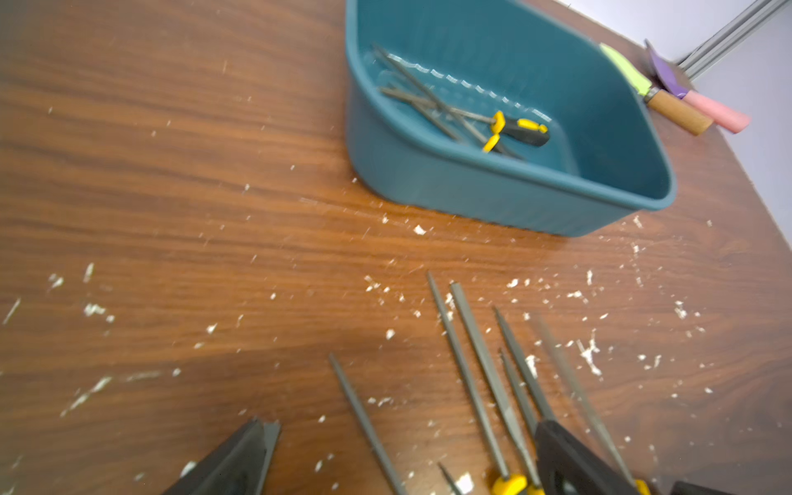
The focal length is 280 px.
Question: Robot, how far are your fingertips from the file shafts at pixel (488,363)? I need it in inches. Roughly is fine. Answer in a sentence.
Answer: Measured from the fingertips, the file shafts at pixel (488,363) is 4 in away.

